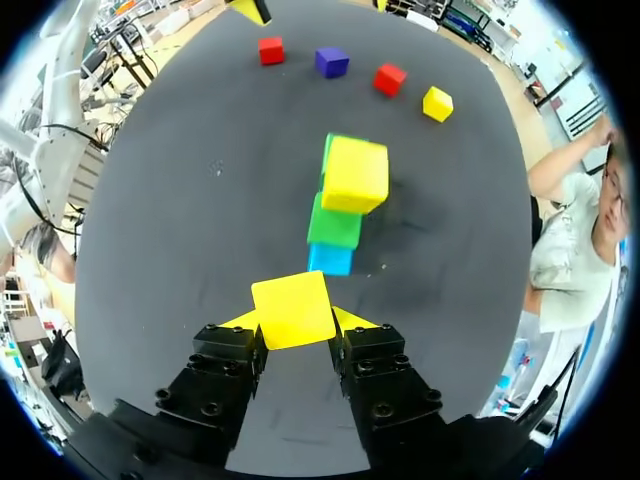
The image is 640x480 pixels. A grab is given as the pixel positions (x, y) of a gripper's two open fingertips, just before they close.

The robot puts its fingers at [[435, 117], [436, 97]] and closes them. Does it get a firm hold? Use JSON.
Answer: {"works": true}

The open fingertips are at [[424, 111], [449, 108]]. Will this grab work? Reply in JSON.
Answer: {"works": true}

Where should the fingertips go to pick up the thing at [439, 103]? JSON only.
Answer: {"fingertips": [[411, 94], [456, 117]]}

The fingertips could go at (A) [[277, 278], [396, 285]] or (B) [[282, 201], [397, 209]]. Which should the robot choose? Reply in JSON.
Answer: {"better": "B", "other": "misses"}

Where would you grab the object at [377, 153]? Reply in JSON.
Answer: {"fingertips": [[296, 195], [386, 212]]}

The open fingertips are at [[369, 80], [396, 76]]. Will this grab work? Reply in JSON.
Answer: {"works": true}

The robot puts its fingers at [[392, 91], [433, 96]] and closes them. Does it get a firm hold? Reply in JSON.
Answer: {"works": false, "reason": "finger_hits_object"}

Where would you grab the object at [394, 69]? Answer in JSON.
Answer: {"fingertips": [[371, 72], [407, 94]]}

